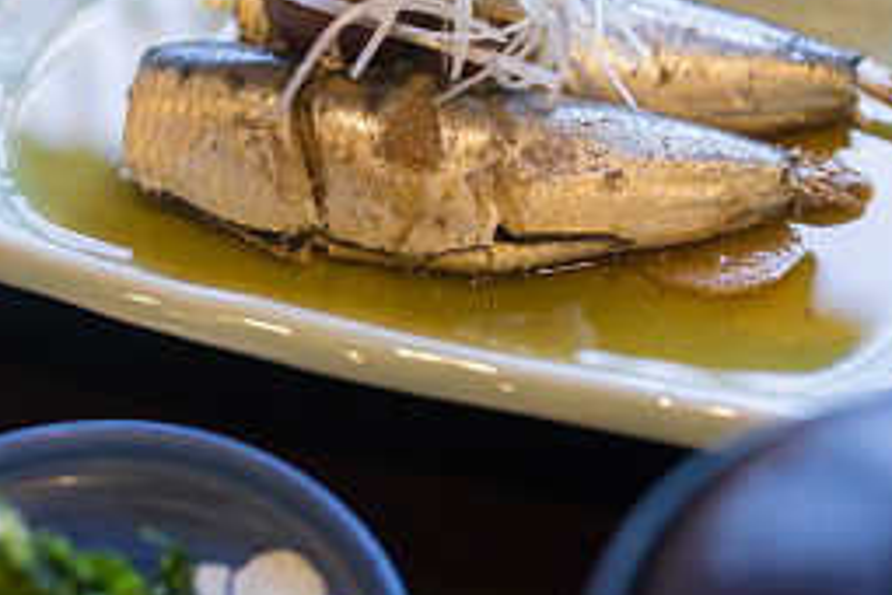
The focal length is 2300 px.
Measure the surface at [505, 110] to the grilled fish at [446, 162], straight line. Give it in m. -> 0.017
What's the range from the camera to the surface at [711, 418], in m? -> 0.350
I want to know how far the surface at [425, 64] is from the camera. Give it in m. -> 0.412
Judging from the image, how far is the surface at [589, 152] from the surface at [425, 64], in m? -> 0.036
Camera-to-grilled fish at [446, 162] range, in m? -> 0.390
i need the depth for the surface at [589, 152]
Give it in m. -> 0.394
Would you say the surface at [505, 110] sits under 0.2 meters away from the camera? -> no
